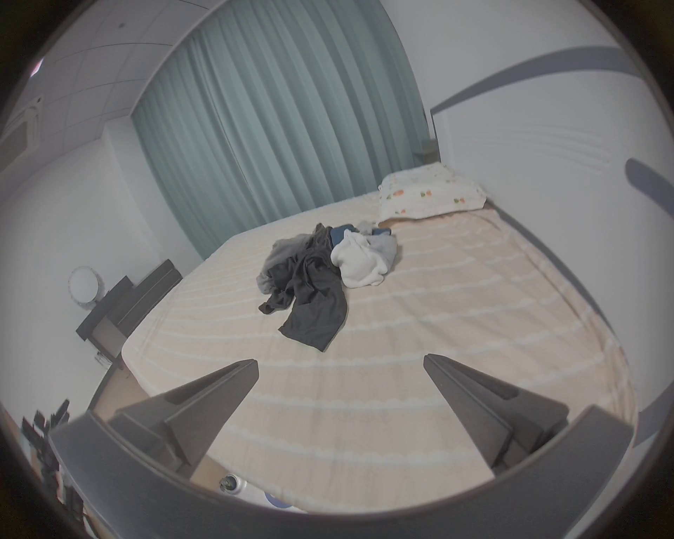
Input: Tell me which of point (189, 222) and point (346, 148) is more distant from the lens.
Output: point (189, 222)
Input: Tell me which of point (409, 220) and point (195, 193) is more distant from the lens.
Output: point (195, 193)
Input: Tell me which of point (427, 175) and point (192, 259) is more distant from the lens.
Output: point (192, 259)
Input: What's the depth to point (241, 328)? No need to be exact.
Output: 0.5 meters
